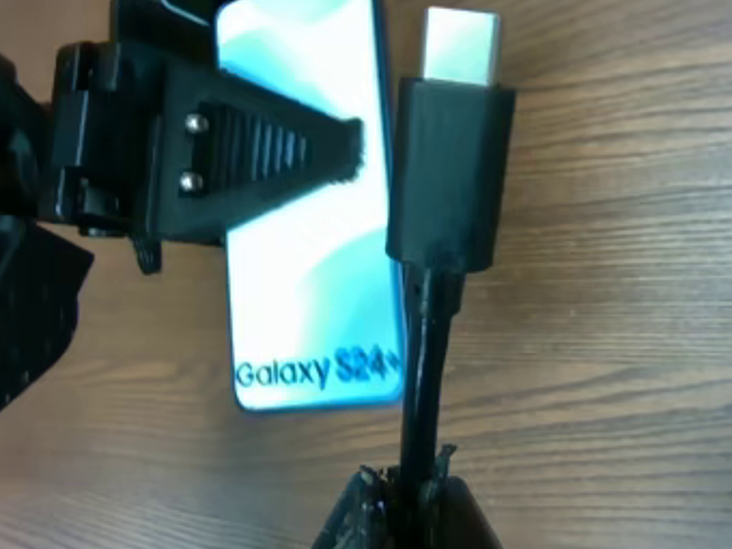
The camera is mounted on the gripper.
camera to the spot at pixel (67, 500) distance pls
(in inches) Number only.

27.6

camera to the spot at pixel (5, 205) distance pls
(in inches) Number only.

12.3

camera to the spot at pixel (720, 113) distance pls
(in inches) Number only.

13.0

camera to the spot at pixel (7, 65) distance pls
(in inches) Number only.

11.8

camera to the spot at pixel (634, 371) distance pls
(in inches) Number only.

14.3

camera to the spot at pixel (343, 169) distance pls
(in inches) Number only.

8.9

